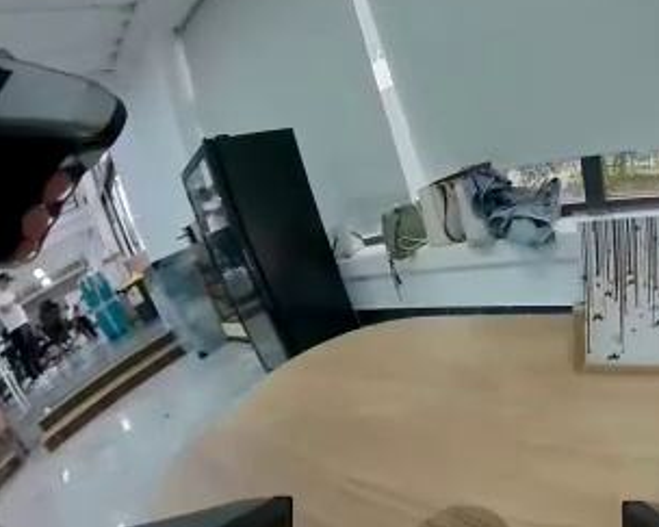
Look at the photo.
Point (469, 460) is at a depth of 18.3 cm.
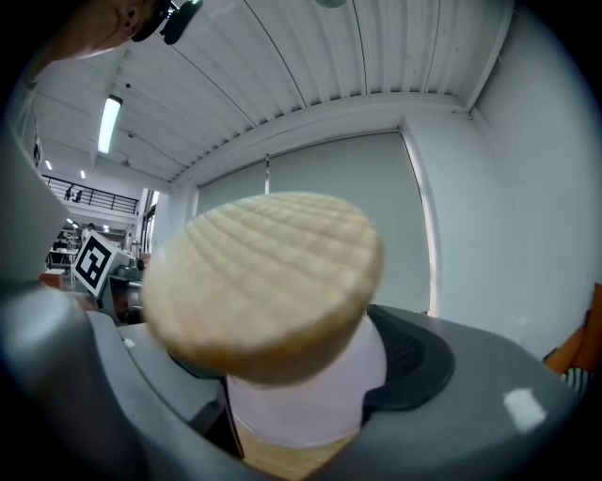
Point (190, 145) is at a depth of 171.2 cm.
